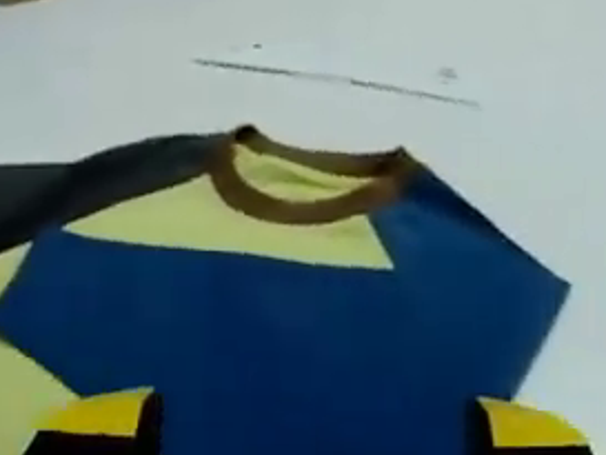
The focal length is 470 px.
Between the surface at (7, 100) and the surface at (551, 167), which is further from where the shot was taken?
Answer:
the surface at (7, 100)
Does the camera see the surface at (32, 23) from a shorter distance than the surface at (183, 198)? Answer yes or no.
Answer:
no
The surface at (271, 274) — depth (inches)?
Answer:
roughly 9.6 inches
How far away does the surface at (58, 373) sit from the point where this was shot (inches)?
Answer:
roughly 8.6 inches
